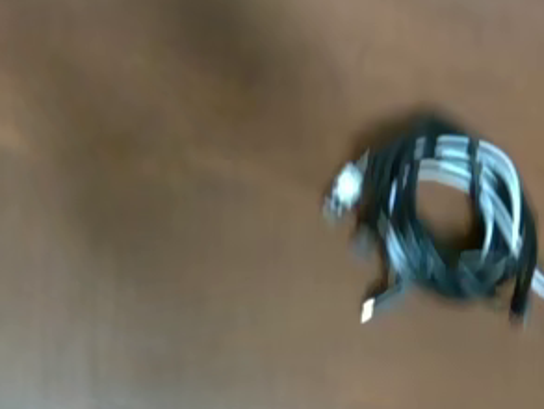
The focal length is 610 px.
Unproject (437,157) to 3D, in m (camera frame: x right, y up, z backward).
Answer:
(0.096, 0.027, -0.355)

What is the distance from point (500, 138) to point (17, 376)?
31.8cm

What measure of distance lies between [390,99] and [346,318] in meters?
0.138

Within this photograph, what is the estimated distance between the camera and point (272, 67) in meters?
0.364

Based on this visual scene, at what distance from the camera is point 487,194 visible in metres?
0.361

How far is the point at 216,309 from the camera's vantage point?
32.5 cm

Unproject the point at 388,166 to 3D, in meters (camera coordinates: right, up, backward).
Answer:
(0.065, 0.021, -0.340)

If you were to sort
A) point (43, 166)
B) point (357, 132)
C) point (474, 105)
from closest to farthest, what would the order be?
point (43, 166)
point (357, 132)
point (474, 105)

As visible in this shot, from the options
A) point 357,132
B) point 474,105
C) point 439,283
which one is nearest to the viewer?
point 439,283

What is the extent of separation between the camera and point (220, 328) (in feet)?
1.061

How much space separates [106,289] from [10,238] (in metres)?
0.055

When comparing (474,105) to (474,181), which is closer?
(474,181)

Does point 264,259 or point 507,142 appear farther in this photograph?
point 507,142

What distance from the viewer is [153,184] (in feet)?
1.086

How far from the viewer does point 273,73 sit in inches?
14.29

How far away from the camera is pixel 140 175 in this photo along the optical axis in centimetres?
33.0

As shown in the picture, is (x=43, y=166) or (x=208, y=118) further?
(x=208, y=118)

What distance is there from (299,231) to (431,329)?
9.8cm

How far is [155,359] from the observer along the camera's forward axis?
31.1 centimetres

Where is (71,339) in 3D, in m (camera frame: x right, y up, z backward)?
(-0.103, -0.069, -0.303)

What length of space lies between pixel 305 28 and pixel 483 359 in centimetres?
22.6

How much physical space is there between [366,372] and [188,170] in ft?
0.500

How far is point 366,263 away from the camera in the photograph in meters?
0.352
